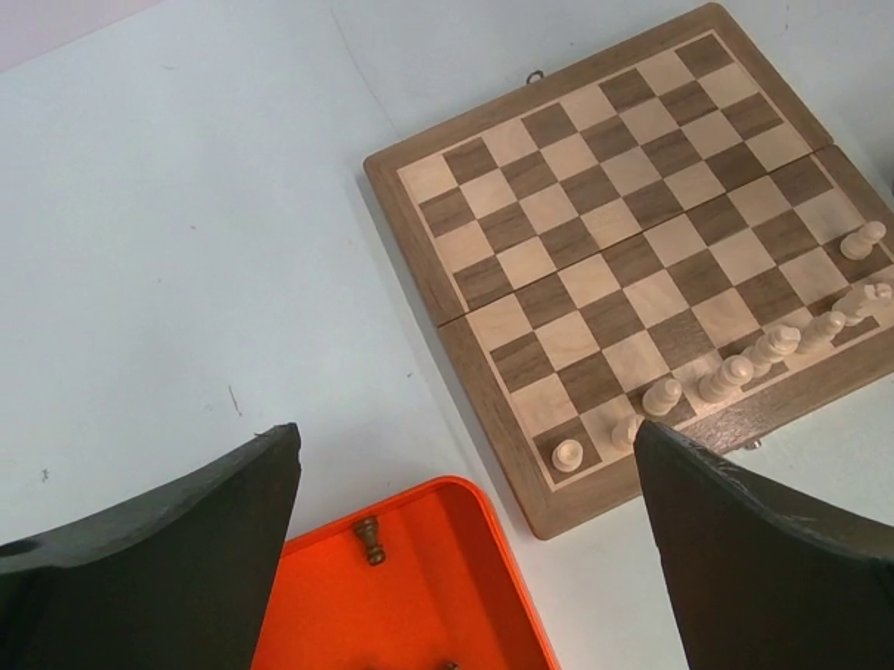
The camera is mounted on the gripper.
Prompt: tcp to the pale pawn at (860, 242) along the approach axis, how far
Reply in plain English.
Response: The approach-axis offset between the TCP and the pale pawn at (860, 242) is 0.187 m.

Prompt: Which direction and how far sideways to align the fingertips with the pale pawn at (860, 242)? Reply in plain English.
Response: Seen from the wrist camera, the pale pawn at (860, 242) is offset from the fingertips by 0.231 m to the right.

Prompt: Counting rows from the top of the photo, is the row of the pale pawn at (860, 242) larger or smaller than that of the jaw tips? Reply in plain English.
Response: The row number is smaller for the pale pawn at (860, 242).

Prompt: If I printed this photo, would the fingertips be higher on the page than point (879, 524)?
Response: Yes.

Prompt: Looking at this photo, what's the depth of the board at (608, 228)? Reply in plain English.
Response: In camera coordinates, the board at (608, 228) has a depth of 0.371 m.

